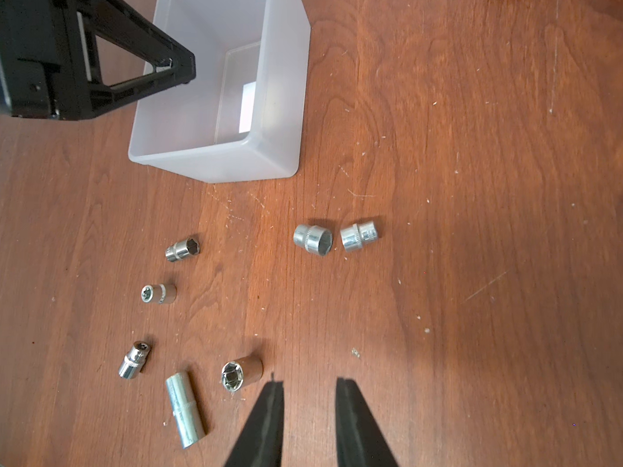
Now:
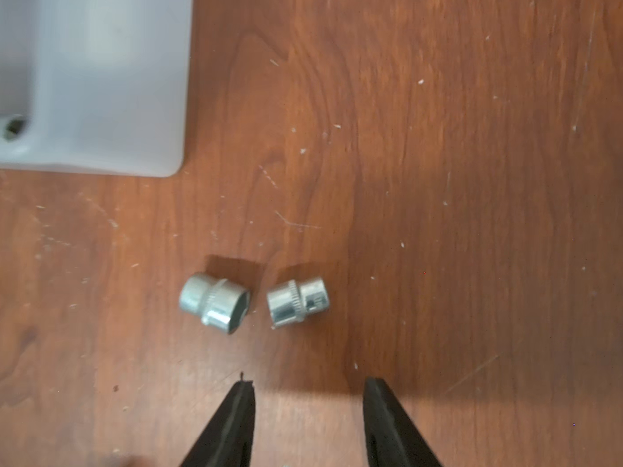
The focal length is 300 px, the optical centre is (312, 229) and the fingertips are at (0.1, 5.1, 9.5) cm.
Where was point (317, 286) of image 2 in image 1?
[369, 226]
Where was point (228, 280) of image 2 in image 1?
[318, 225]
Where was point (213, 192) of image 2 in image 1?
[313, 183]
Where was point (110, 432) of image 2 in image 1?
[253, 323]
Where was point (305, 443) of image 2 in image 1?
[366, 334]
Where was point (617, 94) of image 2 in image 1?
[583, 82]
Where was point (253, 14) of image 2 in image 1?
[335, 89]
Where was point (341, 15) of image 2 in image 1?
[384, 78]
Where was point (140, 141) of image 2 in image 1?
[279, 150]
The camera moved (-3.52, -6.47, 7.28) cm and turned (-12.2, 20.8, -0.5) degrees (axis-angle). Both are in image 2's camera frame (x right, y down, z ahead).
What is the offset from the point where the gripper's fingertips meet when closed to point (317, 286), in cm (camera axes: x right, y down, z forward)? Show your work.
Same point in image 1: (369, 226)
Lens distortion: small
Without the rotation = (369, 226) rotated by (12.2, -20.8, 0.5) degrees = (259, 160)
Disparity in y = 160 - 286 = -126 px
Pixels from centre = 160 - 229 = -69 px
Depth = (focal length * move down - pixels from centre * move ahead) / disparity = (300 * (-6.47) - (-69) * 7.28) / (-126) = (-1941 - (-502.32)) / (-126) = -1438.68 / (-126) = 11.4 cm
Right of the camera: about 0.2 cm
Down from the camera: about 2.0 cm
From the fingertips = (right, down, depth) - fingertips = (0.2, 2.0, 11.4) - (0.1, 5.1, 9.5) = (0.1, -3.1, 1.9) cm
Between the fingers? no
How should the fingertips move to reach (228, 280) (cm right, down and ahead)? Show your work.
Same point in image 1: (318, 225)
Lens distortion: small
Without the rotation = (318, 225) rotated by (12.2, -20.8, 0.5) degrees = (203, 156)
Disparity in y = 156 - 280 = -124 px
Pixels from centre = 156 - 229 = -73 px
Depth = (focal length * move down - pixels from centre * move ahead) / disparity = (300 * (-6.47) - (-73) * 7.28) / (-124) = (-1941 - (-531.44)) / (-124) = -1409.56 / (-124) = 11.4 cm
Right of the camera = (x - centre x) * depth / focal length = (228 - 312) * 11.4 / 300 = -3.2 cm
Down from the camera = (y - centre y) * depth / focal length = (280 - 229) * 11.4 / 300 = 1.9 cm
From the fingertips = (right, down, depth) - fingertips = (-3.2, 1.9, 11.4) - (0.1, 5.1, 9.5) = (-3.3, -3.2, 1.9) cm
Between the fingers? no
